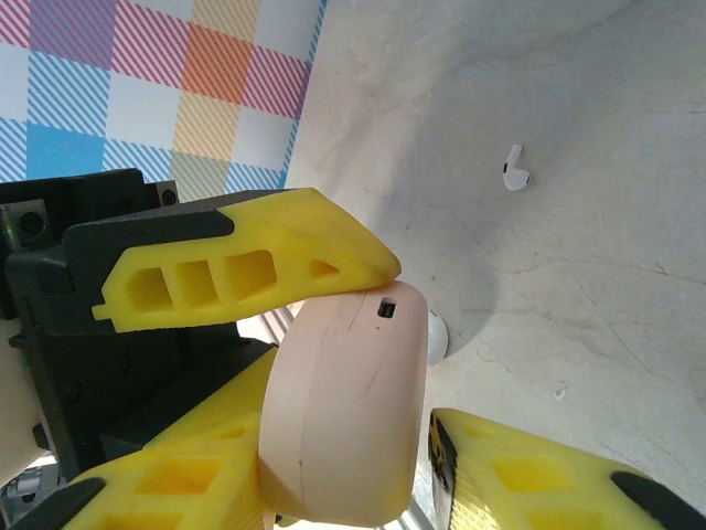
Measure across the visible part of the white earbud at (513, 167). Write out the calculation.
Actual span ~ 2.6 cm
Opposite edges: (509, 154), (520, 189)
Span in the image = sqrt((520 - 509)**2 + (189 - 154)**2) = 37 px
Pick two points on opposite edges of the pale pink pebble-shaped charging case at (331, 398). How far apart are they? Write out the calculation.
Actual span ~ 2.8 cm
Opposite edges: (266, 391), (420, 408)
Span in the image = sqrt((420 - 266)**2 + (408 - 391)**2) = 155 px
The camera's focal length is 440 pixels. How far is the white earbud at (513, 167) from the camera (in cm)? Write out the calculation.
Depth = focal length * actual span / span in the image = 440 * 2.6 / 37 = 30.9 cm
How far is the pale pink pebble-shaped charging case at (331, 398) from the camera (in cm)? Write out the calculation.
Depth = focal length * actual span / span in the image = 440 * 2.8 / 155 = 7.9 cm
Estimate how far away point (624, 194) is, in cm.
23.8
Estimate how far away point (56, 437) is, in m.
0.11
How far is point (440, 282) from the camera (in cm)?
36.0
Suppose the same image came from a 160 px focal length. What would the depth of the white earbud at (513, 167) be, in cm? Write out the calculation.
Depth = focal length * actual span / span in the image = 160 * 2.6 / 37 = 11.2 cm
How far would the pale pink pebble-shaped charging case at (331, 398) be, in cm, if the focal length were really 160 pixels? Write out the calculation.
Depth = focal length * actual span / span in the image = 160 * 2.8 / 155 = 2.9 cm
